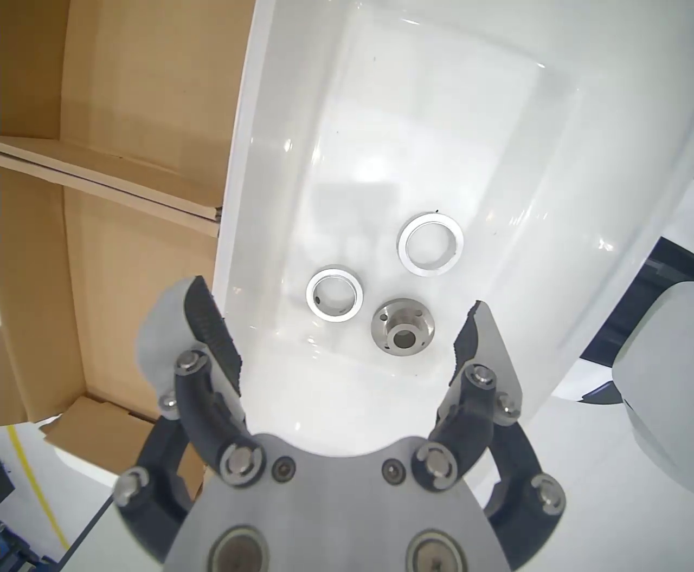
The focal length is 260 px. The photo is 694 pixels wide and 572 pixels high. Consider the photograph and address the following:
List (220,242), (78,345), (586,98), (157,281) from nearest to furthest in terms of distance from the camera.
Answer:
(220,242) → (586,98) → (157,281) → (78,345)

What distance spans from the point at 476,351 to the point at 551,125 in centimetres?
19.1

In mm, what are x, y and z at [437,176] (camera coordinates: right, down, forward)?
(75, -85, 193)

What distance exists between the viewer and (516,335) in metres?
0.232

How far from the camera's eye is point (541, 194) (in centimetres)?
19.0

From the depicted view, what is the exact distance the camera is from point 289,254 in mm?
225

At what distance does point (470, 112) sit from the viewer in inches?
6.93

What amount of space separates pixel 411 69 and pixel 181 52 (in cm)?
17.0

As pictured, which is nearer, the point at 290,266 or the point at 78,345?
the point at 290,266

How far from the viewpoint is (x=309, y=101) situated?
0.599 ft

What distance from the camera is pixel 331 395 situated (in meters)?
0.276

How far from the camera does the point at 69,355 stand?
0.292 m

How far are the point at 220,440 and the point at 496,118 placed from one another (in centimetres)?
24.1

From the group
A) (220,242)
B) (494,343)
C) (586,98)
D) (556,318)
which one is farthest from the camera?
(556,318)

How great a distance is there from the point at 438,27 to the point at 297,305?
23.2cm

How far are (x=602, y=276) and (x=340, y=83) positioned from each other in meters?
0.261

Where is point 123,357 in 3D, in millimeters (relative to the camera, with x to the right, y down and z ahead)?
(-253, 80, 294)

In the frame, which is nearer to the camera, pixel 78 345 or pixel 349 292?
pixel 349 292

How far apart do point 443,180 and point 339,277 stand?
109mm

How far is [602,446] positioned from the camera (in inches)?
41.28

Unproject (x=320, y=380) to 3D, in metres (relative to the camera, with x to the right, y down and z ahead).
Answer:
(-0.018, 0.095, 0.270)

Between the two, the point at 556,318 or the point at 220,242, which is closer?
the point at 220,242

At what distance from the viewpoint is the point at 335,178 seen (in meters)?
0.201
